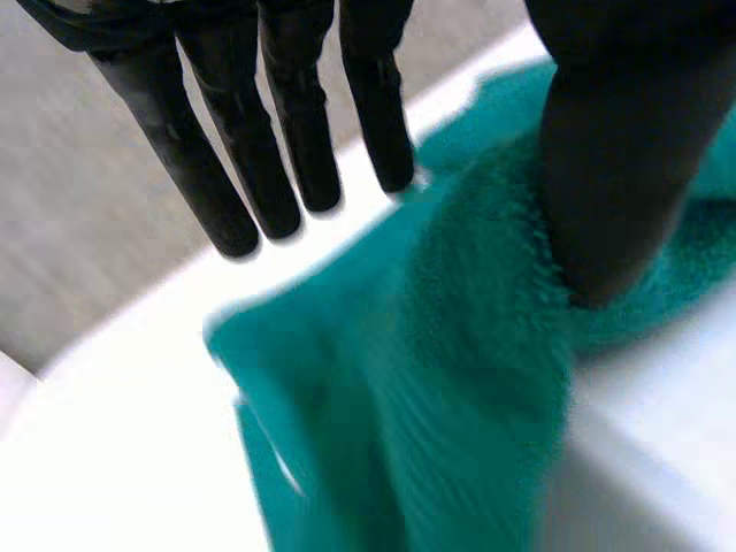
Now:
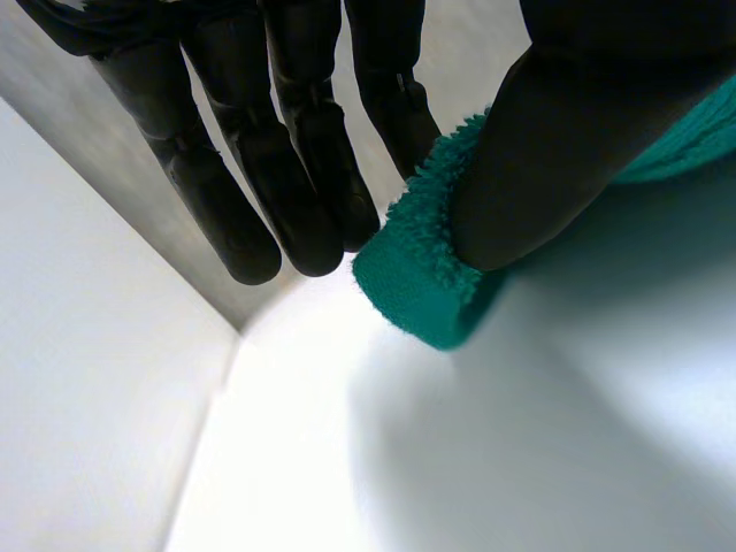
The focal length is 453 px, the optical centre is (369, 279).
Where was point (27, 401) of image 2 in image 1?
out of view
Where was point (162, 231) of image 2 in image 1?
out of view
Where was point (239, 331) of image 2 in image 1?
[35, 374]
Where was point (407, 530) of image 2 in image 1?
out of view
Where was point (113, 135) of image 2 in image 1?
out of view
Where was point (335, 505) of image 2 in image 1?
out of view
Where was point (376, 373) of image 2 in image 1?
[108, 441]
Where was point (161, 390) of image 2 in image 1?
out of view
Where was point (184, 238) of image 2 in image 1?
out of view
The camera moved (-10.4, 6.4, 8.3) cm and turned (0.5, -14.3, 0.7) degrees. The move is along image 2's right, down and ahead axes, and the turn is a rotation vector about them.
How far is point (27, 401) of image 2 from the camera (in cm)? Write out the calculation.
In image 1: out of view, so can't triangulate
Depth by eye ≈ 27.5 cm
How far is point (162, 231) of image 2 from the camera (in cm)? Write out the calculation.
In image 1: out of view, so can't triangulate
Depth by eye ≈ 53.5 cm
